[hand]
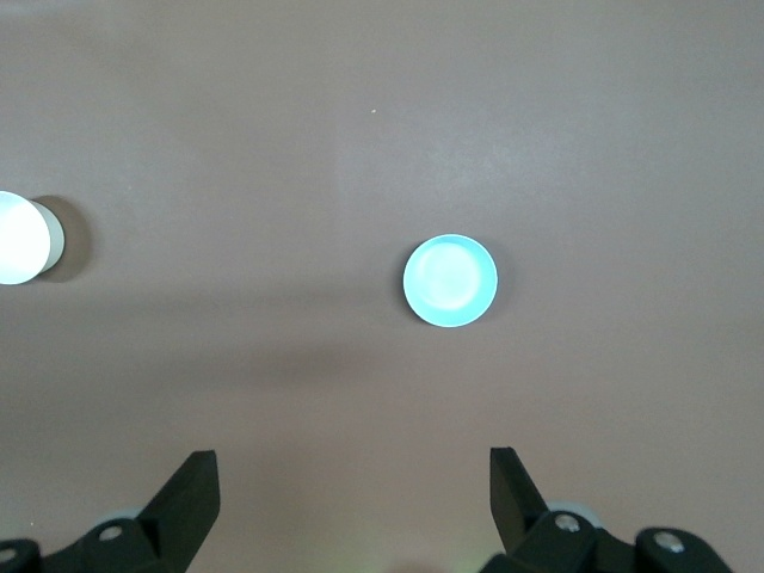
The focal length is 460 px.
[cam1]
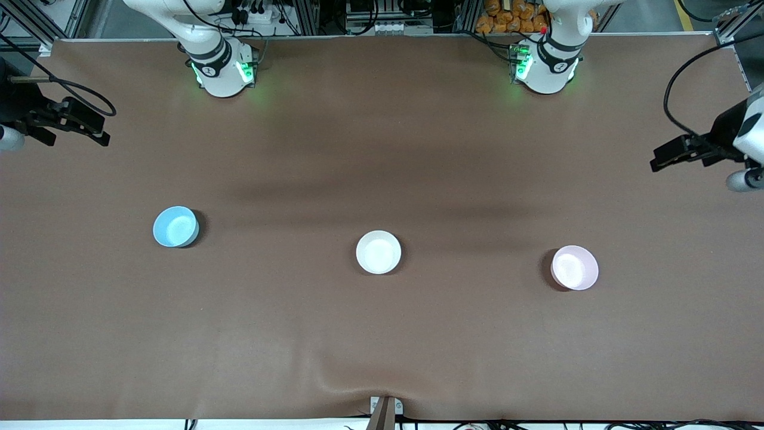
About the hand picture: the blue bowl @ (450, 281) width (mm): 124
